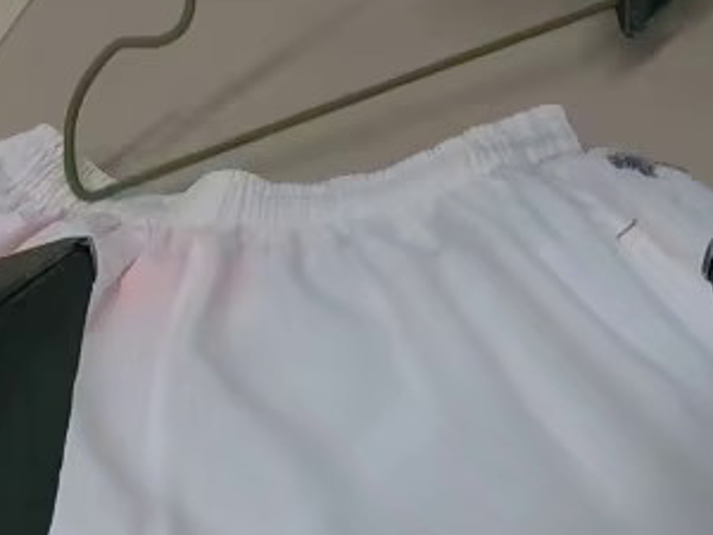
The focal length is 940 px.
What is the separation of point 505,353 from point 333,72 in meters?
0.171

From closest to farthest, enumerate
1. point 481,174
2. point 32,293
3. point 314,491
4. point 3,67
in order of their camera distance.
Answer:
1. point 32,293
2. point 314,491
3. point 481,174
4. point 3,67

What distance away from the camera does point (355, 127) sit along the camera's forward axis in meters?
0.375

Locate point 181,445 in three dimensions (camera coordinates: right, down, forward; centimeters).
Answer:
(-5.2, 5.2, 27.3)

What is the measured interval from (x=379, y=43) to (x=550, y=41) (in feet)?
0.242

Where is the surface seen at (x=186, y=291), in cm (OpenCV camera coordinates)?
(-5.8, 0.8, 31.4)

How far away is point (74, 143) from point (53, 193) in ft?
0.138

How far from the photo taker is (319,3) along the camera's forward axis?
44.1cm

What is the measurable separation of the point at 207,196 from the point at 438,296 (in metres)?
0.099

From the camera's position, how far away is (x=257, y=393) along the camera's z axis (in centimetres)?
28.3

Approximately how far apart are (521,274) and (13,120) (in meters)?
0.243

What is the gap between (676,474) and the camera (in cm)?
25.1

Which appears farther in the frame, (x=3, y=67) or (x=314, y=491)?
(x=3, y=67)

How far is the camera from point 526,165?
330 millimetres

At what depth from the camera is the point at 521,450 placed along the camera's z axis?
263 mm

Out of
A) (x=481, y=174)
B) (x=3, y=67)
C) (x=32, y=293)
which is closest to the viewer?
(x=32, y=293)

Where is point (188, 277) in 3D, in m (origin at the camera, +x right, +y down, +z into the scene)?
(-0.058, 0.003, 0.319)

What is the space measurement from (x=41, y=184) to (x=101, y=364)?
9.9cm

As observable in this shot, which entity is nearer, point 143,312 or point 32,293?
point 32,293

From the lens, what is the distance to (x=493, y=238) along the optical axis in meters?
0.311

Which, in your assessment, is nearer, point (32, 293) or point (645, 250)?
point (32, 293)

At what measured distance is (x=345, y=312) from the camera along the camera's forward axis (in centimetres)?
30.1

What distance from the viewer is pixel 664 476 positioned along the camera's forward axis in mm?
252
